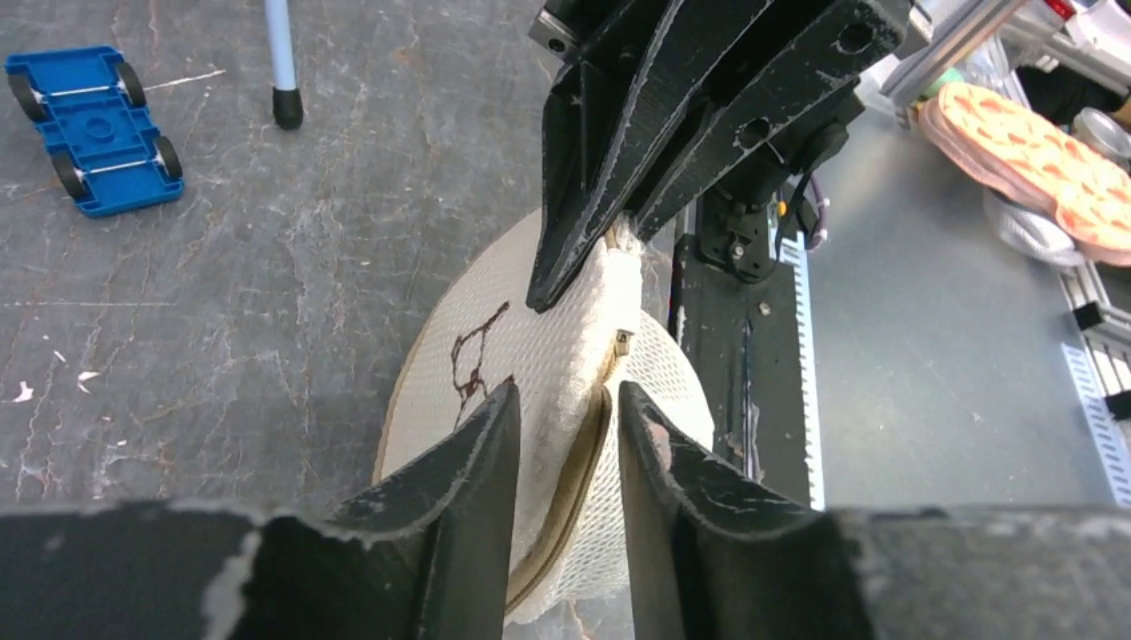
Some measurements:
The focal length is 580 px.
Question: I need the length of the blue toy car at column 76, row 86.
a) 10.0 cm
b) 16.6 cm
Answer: a

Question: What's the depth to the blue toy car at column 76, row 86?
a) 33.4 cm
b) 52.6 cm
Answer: a

